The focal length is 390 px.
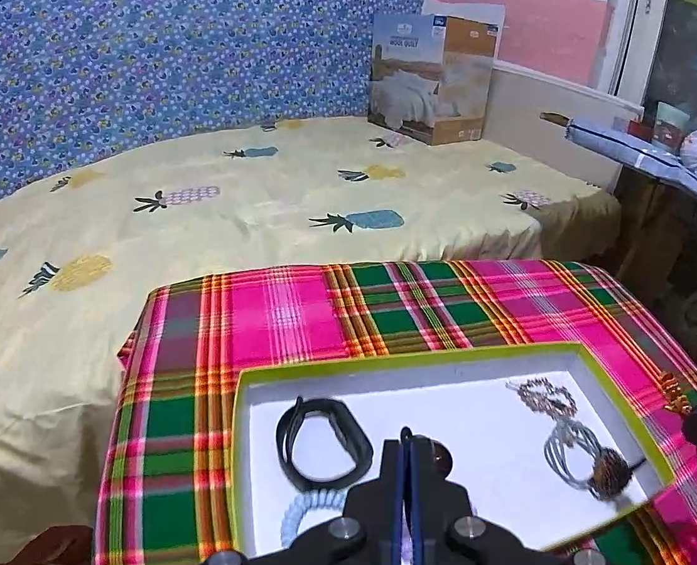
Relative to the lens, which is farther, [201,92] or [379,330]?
[201,92]

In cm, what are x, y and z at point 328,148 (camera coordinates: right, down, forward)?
(-7.1, -42.8, 117.8)

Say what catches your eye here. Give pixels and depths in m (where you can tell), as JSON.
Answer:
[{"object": "dark ornament", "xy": [613, 474], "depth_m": 0.188}, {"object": "beaded bracelet", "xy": [542, 398]}]

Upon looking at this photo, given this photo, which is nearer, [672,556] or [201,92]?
[672,556]

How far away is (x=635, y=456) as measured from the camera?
209 mm

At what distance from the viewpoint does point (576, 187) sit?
1.081 metres

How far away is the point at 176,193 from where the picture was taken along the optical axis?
0.827 m

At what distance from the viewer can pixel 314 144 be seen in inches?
47.38

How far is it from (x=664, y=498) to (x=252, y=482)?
30.3 centimetres

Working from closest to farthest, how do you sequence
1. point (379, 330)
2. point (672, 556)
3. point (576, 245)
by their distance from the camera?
point (672, 556), point (379, 330), point (576, 245)

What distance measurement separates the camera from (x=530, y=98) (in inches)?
49.40

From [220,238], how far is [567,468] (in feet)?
1.943

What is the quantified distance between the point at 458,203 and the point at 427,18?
0.827 m

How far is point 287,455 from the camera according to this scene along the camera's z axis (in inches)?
8.35

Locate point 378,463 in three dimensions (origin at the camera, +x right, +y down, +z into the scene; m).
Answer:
(0.017, 0.112, 0.221)

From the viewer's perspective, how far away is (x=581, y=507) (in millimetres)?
189

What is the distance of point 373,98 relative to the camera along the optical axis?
152.5cm

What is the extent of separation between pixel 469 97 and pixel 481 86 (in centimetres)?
8.0
